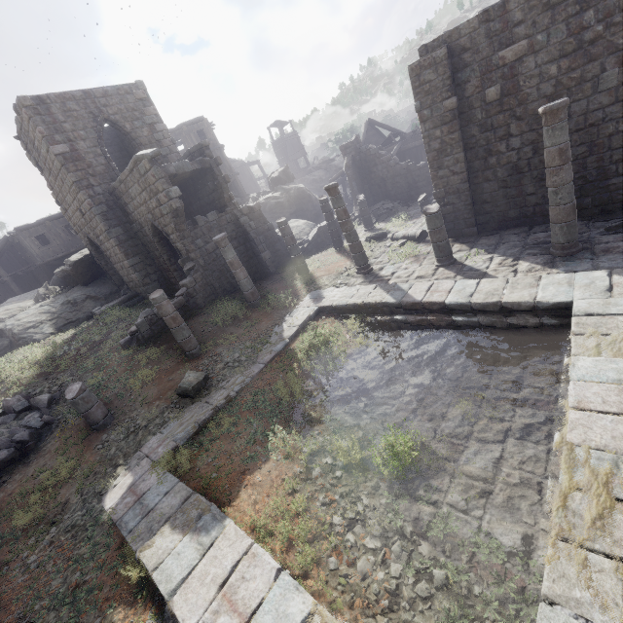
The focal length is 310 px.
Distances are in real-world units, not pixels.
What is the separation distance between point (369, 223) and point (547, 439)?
681 inches

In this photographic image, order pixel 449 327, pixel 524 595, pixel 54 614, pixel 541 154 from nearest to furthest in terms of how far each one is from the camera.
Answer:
pixel 524 595 < pixel 54 614 < pixel 449 327 < pixel 541 154

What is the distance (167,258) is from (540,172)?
16.4 metres

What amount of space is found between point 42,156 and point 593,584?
923 inches

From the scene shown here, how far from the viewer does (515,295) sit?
764cm

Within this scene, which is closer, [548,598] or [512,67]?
[548,598]

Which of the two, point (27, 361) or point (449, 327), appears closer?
point (449, 327)

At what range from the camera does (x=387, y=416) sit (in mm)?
6629

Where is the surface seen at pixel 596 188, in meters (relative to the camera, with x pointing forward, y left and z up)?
(10.05, -9.18, 3.97)

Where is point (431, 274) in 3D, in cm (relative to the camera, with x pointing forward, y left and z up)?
(1106, -427, 130)

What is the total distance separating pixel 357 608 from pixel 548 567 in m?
2.33

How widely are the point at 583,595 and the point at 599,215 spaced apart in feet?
38.1

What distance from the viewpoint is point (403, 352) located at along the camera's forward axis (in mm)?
8344

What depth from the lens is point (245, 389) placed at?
9242 millimetres

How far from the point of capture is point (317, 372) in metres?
9.09

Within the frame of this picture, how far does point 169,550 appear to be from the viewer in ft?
17.1

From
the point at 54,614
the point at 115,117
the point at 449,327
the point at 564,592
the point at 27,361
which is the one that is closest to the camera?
the point at 564,592

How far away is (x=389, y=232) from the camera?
18.1m

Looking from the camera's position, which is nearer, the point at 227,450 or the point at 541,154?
the point at 227,450

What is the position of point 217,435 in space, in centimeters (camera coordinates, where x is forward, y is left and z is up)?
(800, 241, -319)

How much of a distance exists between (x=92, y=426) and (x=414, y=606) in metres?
9.55

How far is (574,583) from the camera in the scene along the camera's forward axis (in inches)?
124

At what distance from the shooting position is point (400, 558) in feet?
14.1
